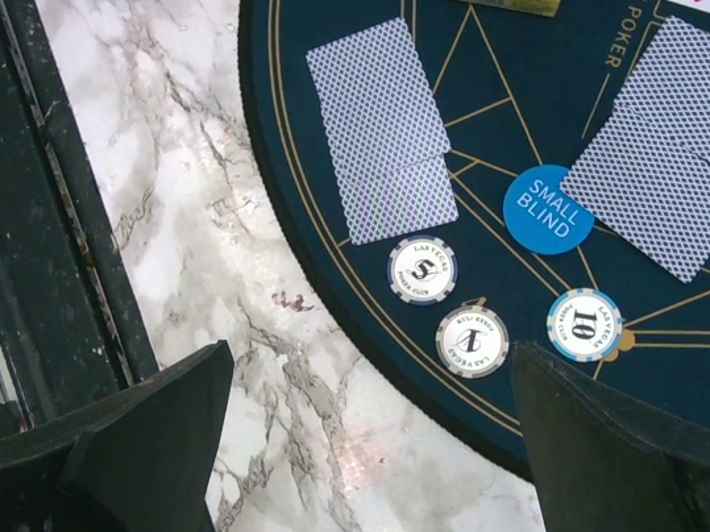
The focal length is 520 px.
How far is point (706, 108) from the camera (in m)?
0.286
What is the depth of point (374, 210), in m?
0.298
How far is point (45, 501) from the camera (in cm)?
7.0
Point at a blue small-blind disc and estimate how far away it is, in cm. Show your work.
Pixel: (549, 211)
Edges: (523, 173), (566, 252)
Size in pixels = sqrt((566 - 523)^2 + (252 - 173)^2) = 90 px
Physical size ≈ 5.0 cm
Distance = focal length * physical size / size in pixels = 520 * 5.0 / 90 = 28.9 cm
